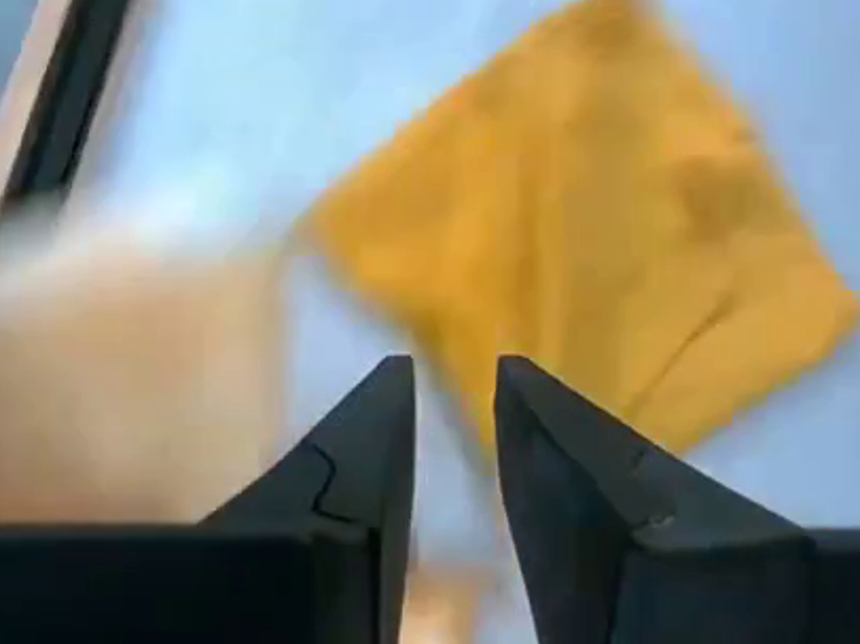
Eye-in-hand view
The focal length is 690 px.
Question: Find the depth of the yellow towel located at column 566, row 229.
(A) 311 mm
(B) 654 mm
Answer: A

Question: Is the yellow towel positioned to the left or right of the gripper in this frame?
(A) left
(B) right
Answer: B

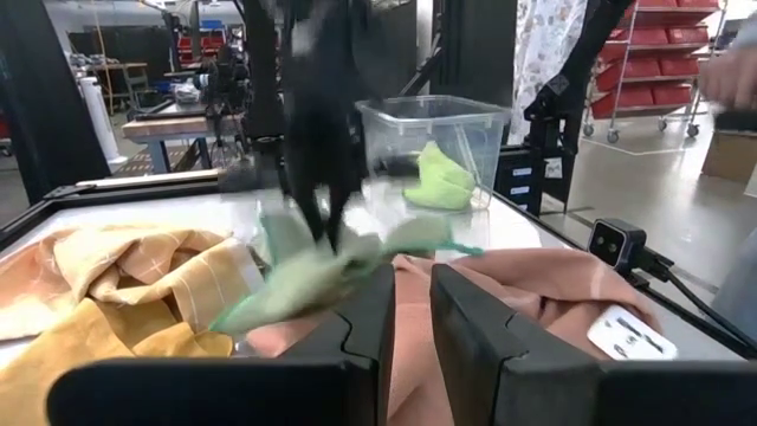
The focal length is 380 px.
Question: Find the depth of the yellow towel located at column 107, row 331.
(A) 315 mm
(B) 600 mm
(C) 166 mm
Answer: A

Question: Is the yellow towel located at column 107, row 331 positioned to the left or right of the gripper in this frame?
(A) left
(B) right
Answer: A

